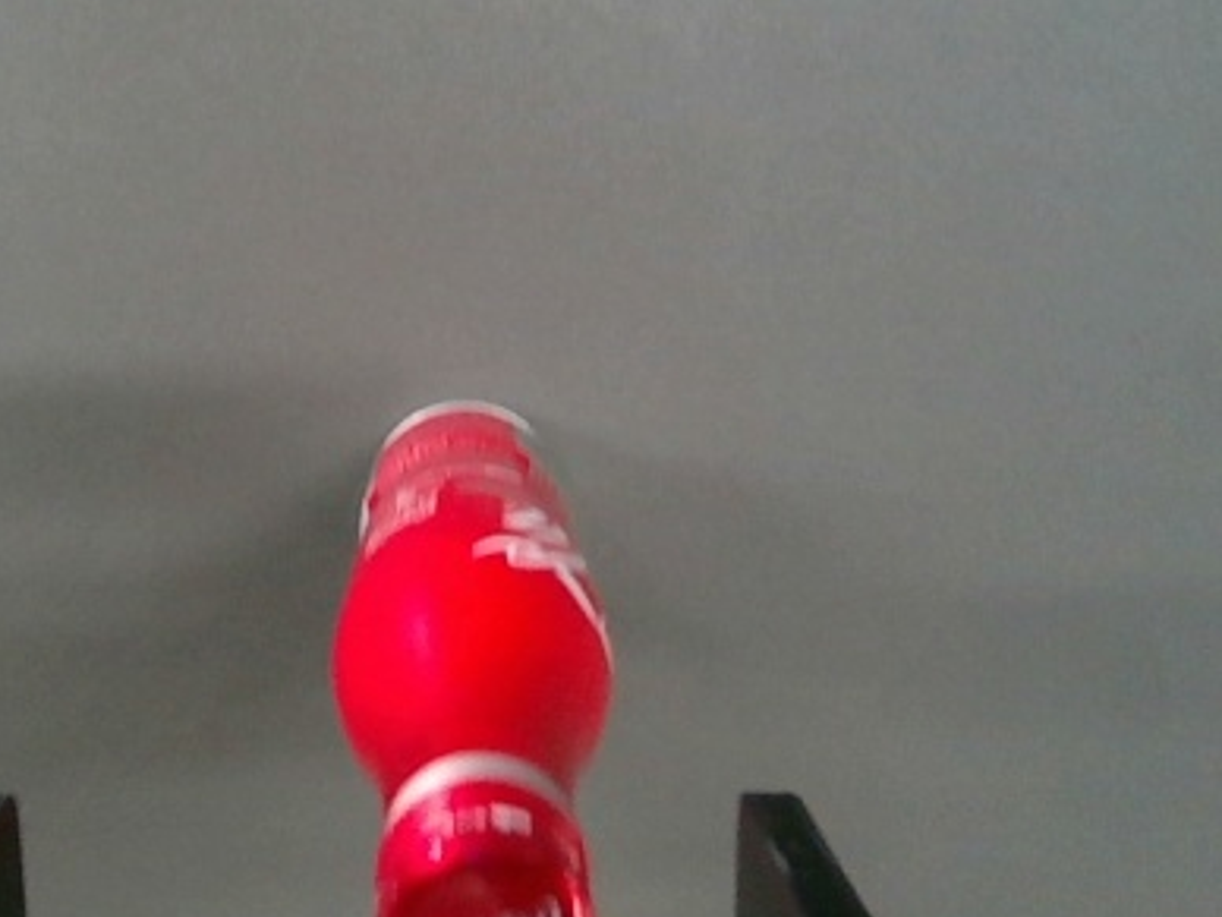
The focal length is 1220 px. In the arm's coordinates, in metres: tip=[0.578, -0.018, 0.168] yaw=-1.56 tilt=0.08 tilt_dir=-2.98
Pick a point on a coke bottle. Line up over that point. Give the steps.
Coke bottle: pixel (470, 707)
Spot straight below the gripper: (372, 751)
Gap right in the image ≈ 0.014 m
Gap up in the image ≈ 0.006 m
Image right, in the arm's axes = (cos(yaw), sin(yaw)) = (cos(-1.56), sin(-1.56)) = (0.011, -1.000)
Image up, in the arm's axes = (-sin(yaw), cos(yaw)) = (1.000, 0.011)
Move = gap right × image right + gap up × image up = 0.014 × (0.011, -1.000) + 0.006 × (1.000, 0.011) = (0.006, -0.014) m
Goal = tip + move = (0.578, -0.018) + (0.006, -0.014) = (0.584, -0.032) m
Length of the move = √(0.006² + (-0.014)²) = 0.015 m
Lined up to begin with (within 0.02 m)? 0.015 < 0.02, so yes
